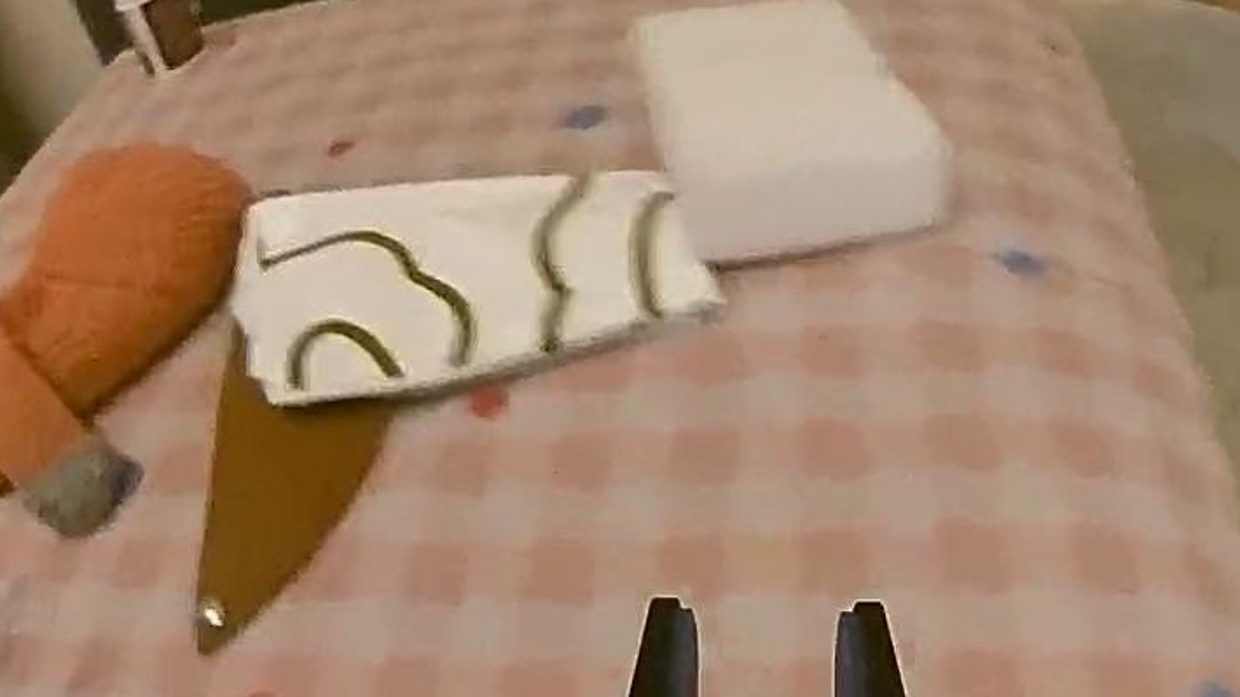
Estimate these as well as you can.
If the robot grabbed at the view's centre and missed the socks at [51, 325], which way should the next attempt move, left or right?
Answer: left
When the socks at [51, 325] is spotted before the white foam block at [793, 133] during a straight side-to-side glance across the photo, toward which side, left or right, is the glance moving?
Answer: right
